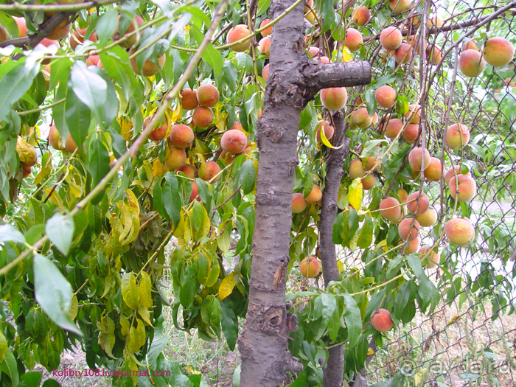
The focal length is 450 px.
Can you tell how far the ripe peach at pixel (498, 51) is from the camera? A rough figure will do. Don't use digits. -> one hundred nine centimetres
The peach at pixel (459, 231): less than 60 centimetres from camera? Yes or no? -> no
Work out how far pixel (99, 283) is from the camera's viewpoint. A rough figure will do. Don't use digits. -> one hundred three centimetres
Find the distance between pixel (220, 169) and the camera. A rough figure will do. Don't use digits. -> one hundred twenty-three centimetres
How much farther off is pixel (363, 15) than pixel (279, 176)? A rough figure will do. Don't use digits. -> fifty-five centimetres
